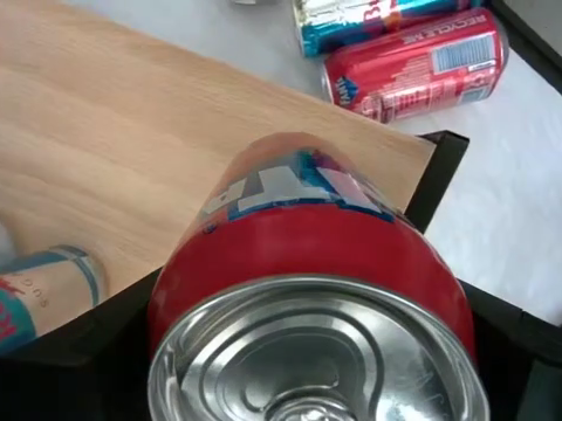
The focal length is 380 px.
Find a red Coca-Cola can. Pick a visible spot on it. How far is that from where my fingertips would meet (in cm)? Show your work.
Where the fingertips would meet: pixel (284, 280), depth ≈ 11.0 cm
Red Coca-Cola can: pixel (426, 69), depth ≈ 26.2 cm
Ahead = object depth - fingertip depth = 26.2 - 11.0 = 15.2 cm
Right of the fingertips ≈ 11.3 cm
Down from the fingertips ≈ -12.0 cm
Straight-line distance = sqrt(ahead^2 + right^2 + down^2) = sqrt(15.2^2 + 11.3^2 + (-12.0)^2) = 22.4 cm
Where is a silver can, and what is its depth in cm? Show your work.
Position in the image: (301, 349)
Edges: (158, 348), (464, 348)
Size in pixels = 464 - 158 = 306 px
Physical size ≈ 5.2 cm
Distance = focal length * physical size / size in pixels = 380 * 5.2 / 306 = 6.5 cm
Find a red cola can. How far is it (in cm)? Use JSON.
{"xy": [309, 316], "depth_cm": 6.6}
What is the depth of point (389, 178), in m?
0.199
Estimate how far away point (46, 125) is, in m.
0.225
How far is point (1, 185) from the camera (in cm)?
23.7
